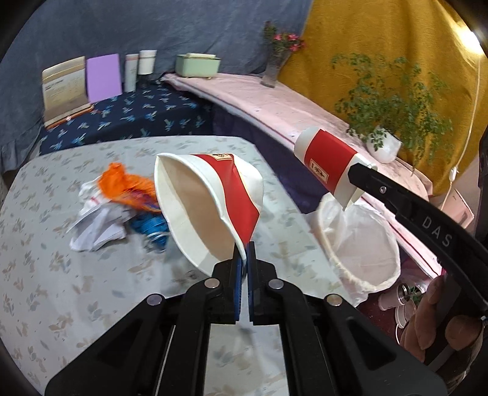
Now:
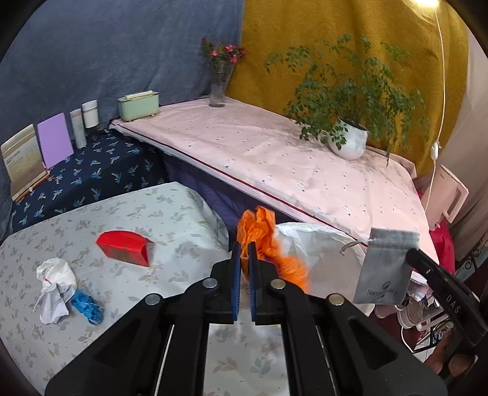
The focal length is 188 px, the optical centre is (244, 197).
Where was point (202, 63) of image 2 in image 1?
[261, 44]
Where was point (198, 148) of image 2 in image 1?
[265, 115]
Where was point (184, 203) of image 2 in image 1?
[256, 155]
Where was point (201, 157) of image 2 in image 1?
[269, 123]
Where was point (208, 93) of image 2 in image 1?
[258, 72]
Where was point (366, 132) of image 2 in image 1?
[400, 143]
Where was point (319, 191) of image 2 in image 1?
hidden
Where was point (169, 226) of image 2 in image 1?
hidden
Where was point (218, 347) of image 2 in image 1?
[294, 281]
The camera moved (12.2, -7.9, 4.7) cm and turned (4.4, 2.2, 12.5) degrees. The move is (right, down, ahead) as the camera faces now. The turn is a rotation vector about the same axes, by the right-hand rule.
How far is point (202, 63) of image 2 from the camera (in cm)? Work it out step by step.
Same point in image 1: (261, 44)
Lens distortion: too large to triangulate
Depth by eye ≈ 90.6 cm
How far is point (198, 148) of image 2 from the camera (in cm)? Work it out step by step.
Same point in image 1: (265, 115)
Lens distortion: too large to triangulate
Depth by eye ≈ 50.7 cm
